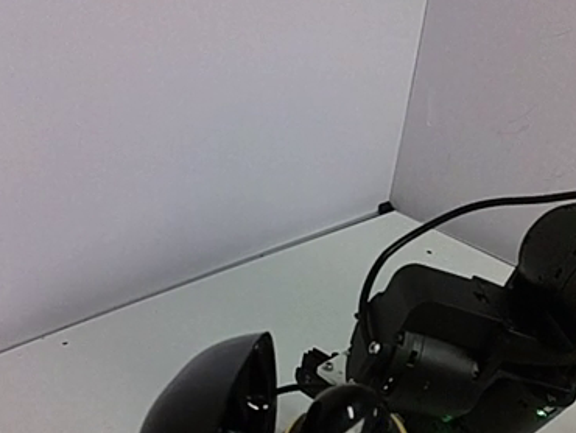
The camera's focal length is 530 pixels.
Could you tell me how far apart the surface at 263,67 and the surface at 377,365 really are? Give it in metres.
0.496
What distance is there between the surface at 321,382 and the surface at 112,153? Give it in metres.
0.344
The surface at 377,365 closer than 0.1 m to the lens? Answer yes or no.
No
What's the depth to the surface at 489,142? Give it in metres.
0.817
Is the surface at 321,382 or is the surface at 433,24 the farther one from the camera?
surface at 433,24
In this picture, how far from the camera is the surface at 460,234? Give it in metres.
0.894
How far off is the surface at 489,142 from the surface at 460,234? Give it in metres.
0.174
